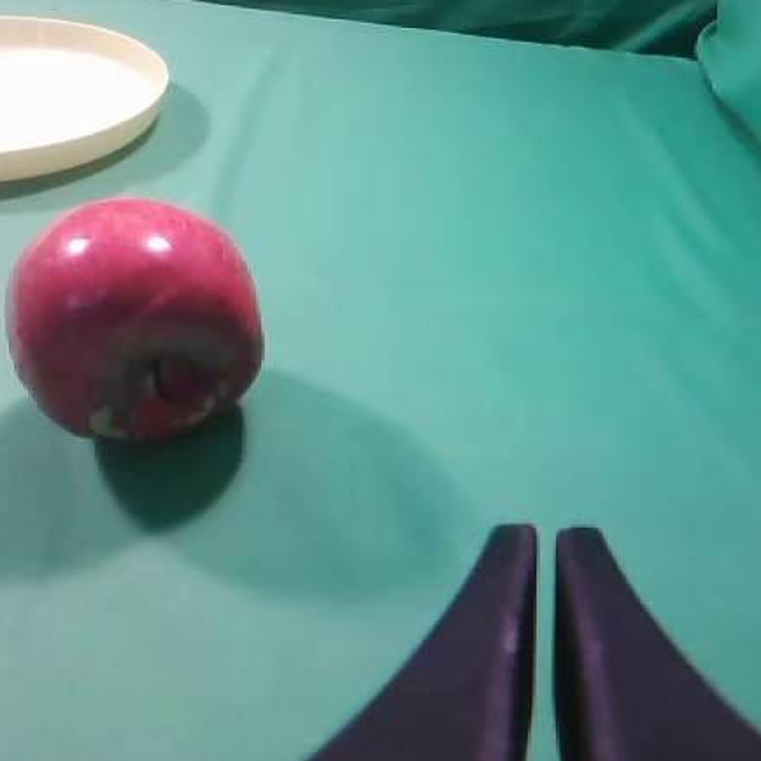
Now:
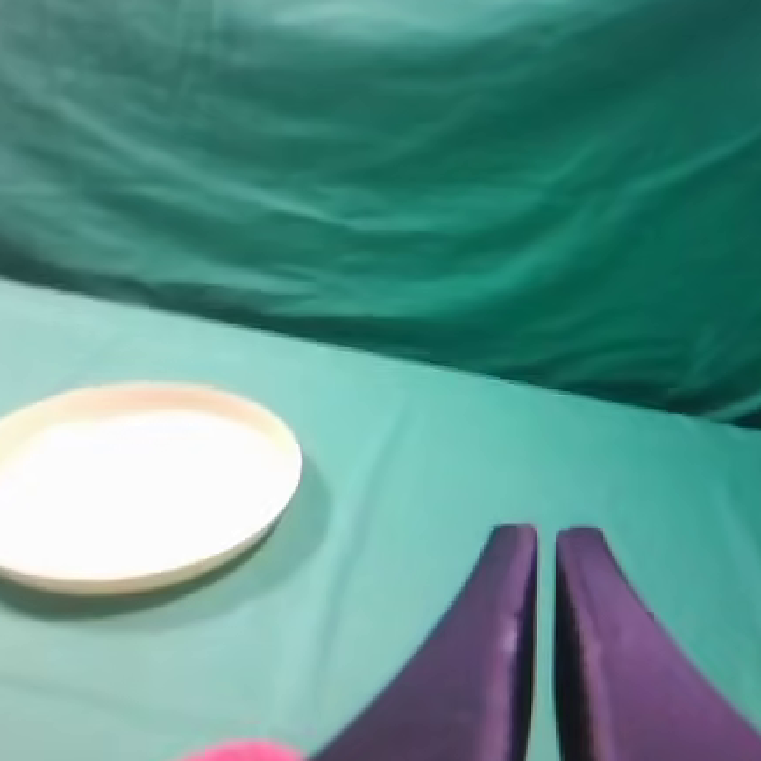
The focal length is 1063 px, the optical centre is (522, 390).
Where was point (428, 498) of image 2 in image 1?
[316, 110]
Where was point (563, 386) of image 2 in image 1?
[451, 34]
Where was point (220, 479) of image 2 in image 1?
[83, 98]
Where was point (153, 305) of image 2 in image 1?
out of view
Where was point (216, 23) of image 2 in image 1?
out of view
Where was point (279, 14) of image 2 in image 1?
out of view
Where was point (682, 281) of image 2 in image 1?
out of view
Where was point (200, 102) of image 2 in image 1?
out of view
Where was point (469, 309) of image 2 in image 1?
out of view
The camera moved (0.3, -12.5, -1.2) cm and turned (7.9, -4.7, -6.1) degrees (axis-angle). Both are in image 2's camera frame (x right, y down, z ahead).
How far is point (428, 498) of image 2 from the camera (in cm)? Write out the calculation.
Same point in image 1: (316, 110)
Lens distortion: small
Corrected for the turn = (316, 110) rotated by (-7.9, 4.7, 6.1) degrees = (432, 249)
Parallax in y = 249 − 498 = -249 px
Pixels from centre = 249 − 390 = -141 px
Depth = (focal length × move down − pixels from centre × move ahead) / parallax = (1063 × (-12.5) − (-141) × (-1.2)) / (-249) = (-13287.5 − 169.2) / (-249) = -13456.7 / (-249) = 54.0 cm
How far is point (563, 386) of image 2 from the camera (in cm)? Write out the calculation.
Same point in image 1: (451, 34)
Lens distortion: small
Corrected for the turn = (451, 34) rotated by (-7.9, 4.7, 6.1) degrees = (568, 190)
Parallax in y = 190 − 386 = -196 px
Pixels from centre = 190 − 390 = -200 px
Depth = (focal length × move down − pixels from centre × move ahead) / parallax = (1063 × (-12.5) − (-200) × (-1.2)) / (-196) = (-13287.5 − 240) / (-196) = -13527.5 / (-196) = 69.0 cm
